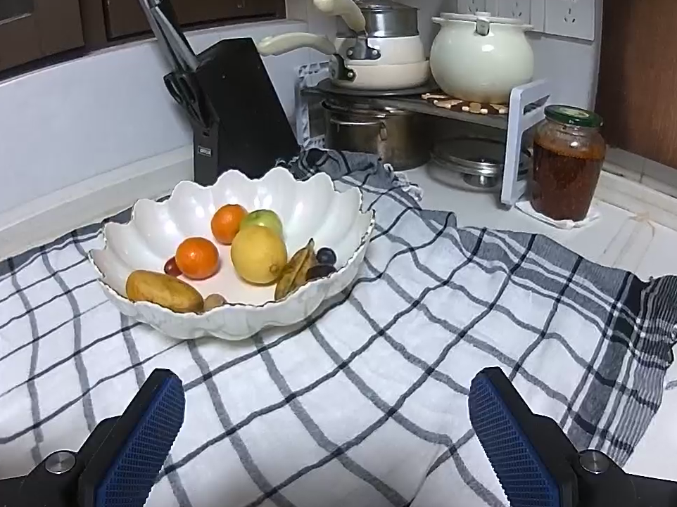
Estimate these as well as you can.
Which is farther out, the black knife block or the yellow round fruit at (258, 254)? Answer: The black knife block
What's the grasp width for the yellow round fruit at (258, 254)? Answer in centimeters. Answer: Roughly 5.6 cm
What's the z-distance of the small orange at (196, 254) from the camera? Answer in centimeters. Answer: Roughly 42.5 cm
